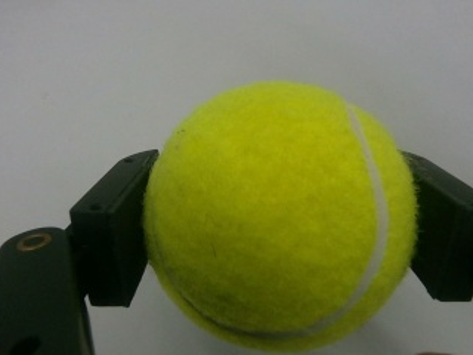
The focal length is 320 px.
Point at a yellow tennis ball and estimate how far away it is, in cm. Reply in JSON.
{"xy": [280, 204], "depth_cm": 6.6}
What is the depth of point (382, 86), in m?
0.169
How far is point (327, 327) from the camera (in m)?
0.069
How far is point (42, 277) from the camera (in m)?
0.059
